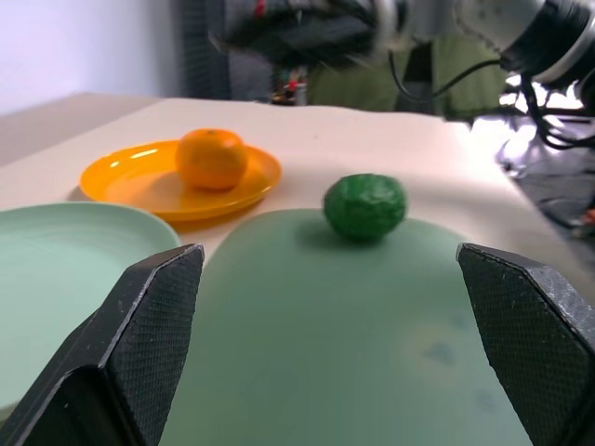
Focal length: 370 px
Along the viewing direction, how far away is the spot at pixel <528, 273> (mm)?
71 mm

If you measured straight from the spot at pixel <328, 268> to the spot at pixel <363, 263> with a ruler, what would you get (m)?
0.027 m

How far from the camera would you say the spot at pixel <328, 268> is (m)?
0.267 m

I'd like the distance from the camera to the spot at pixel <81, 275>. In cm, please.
24.4 cm

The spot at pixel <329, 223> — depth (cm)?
29.0 cm

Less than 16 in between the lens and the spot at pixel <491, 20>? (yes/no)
yes

